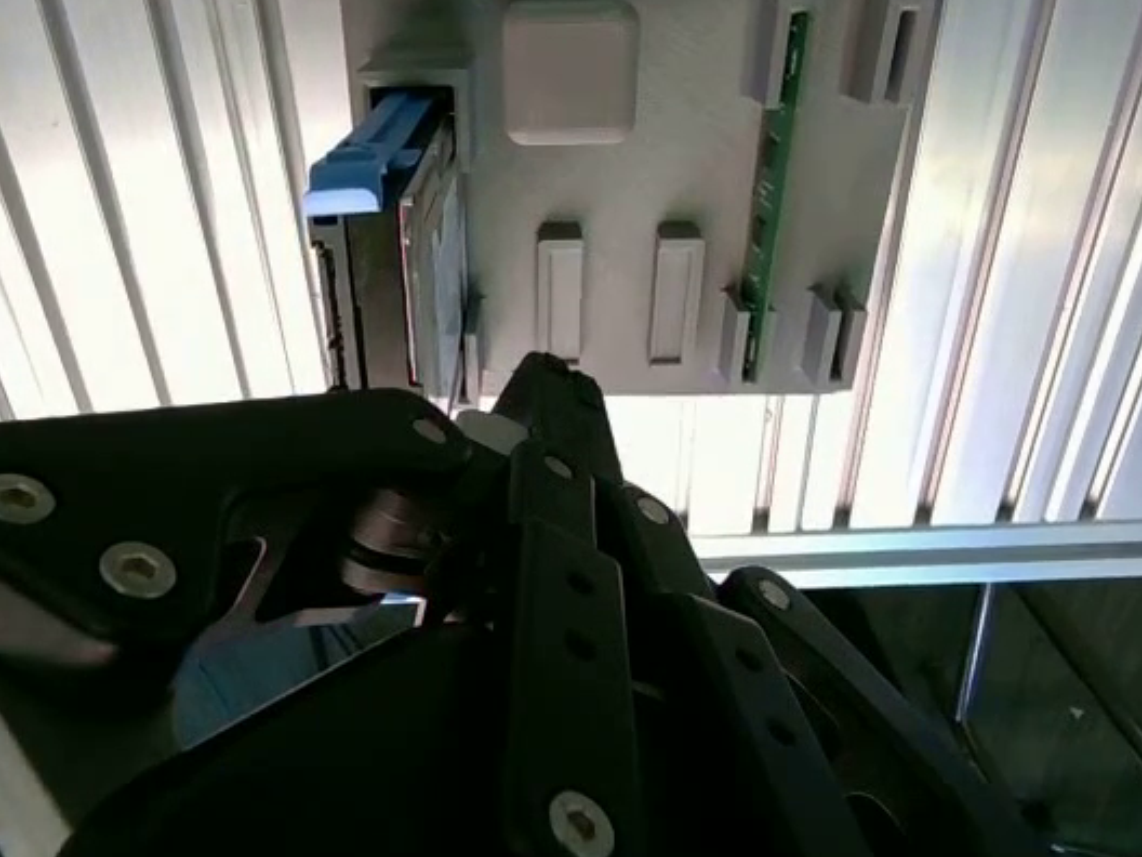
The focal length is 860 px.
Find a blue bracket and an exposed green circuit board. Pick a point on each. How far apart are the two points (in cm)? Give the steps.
Blue bracket: pixel (347, 178), depth: about 18.6 cm
Exposed green circuit board: pixel (779, 120), depth: about 30.3 cm
Gap in the image plane: about 14.7 cm
Depth gap = 30.3 - 18.6 = 11.7 cm
Distance = sqrt(gap in the image plane^2 + depth gap^2) = sqrt(14.7^2 + 11.7^2) = 18.8 cm
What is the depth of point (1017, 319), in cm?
36.2
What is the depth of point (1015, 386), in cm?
37.9
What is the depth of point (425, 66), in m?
0.28
